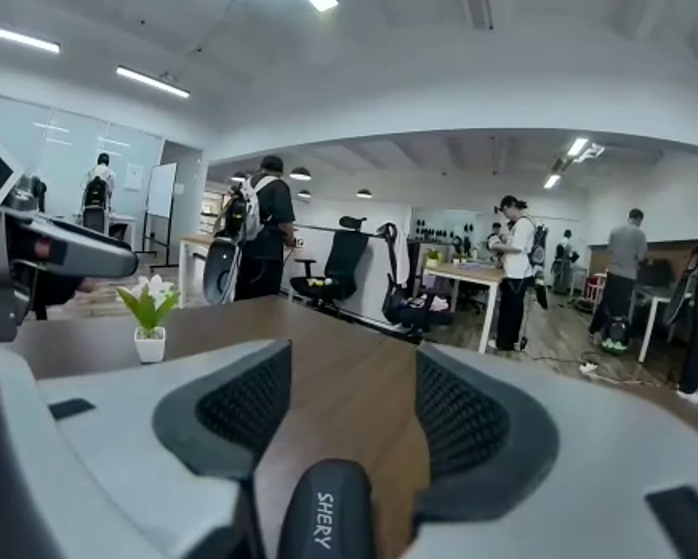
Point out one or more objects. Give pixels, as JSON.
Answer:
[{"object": "black glasses case", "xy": [324, 540]}]

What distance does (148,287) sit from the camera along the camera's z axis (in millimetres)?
343

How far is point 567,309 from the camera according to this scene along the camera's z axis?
3.797 m

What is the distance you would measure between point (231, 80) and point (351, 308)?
4.586m

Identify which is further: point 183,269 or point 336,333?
point 183,269

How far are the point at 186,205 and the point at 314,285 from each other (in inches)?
156.18

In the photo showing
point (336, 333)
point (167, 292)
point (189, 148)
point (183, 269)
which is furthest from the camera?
point (189, 148)

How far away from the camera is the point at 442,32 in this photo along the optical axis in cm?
167.0

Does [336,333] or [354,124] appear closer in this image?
[336,333]

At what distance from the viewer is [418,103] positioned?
6.646ft

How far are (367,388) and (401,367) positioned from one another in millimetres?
112

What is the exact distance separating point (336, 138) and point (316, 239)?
129.1 centimetres

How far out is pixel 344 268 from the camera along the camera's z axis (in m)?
2.420

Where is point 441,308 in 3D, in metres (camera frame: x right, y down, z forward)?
(0.754, 0.256, 1.956)

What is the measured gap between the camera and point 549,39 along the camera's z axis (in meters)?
1.148

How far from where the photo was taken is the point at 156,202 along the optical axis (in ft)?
10.884

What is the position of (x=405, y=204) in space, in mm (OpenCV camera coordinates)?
(1230, -1592, 4914)

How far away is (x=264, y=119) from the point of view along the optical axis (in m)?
3.316
